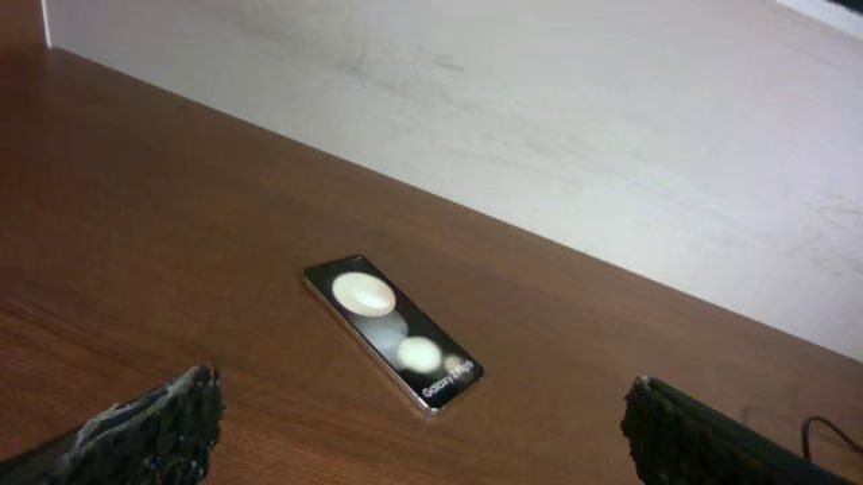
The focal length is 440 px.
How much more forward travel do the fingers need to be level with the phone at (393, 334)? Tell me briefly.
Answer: Roughly 21.7 cm ahead of the tips.
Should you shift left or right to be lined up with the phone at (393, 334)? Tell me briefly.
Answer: Going by the photo, left.
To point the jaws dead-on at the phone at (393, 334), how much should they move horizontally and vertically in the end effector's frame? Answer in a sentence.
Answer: Shift 3.2 cm left and 15.2 cm down.
